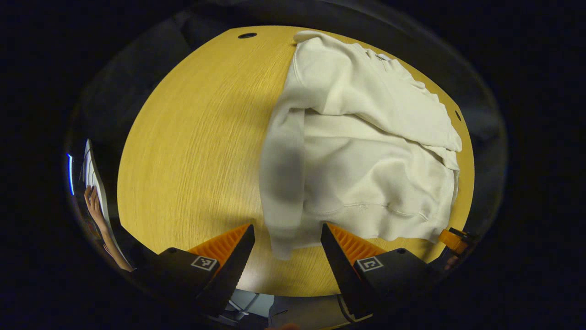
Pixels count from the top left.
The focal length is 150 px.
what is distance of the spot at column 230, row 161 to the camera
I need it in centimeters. 16.7
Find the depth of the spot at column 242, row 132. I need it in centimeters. 17.0
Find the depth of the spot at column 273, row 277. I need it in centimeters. 16.9
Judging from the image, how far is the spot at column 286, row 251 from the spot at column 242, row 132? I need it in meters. 0.182
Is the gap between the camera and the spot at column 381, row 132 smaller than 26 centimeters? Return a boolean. true
